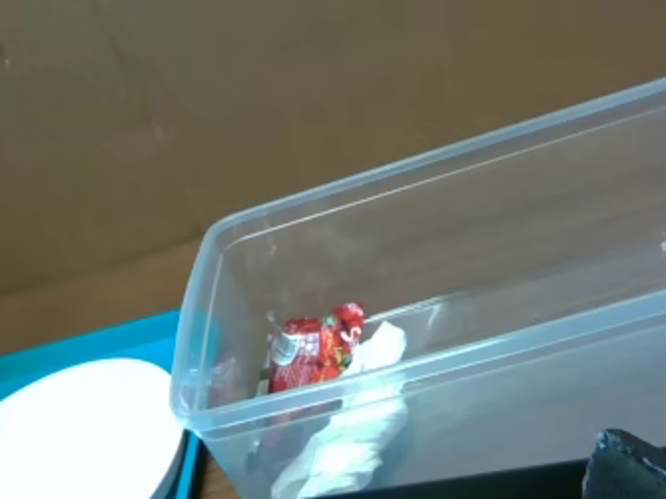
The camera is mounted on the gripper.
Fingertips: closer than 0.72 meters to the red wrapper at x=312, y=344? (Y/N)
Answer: Y
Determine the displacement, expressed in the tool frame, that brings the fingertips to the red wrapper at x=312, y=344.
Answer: 0.022 meters right, 0.159 meters down, 0.257 meters forward
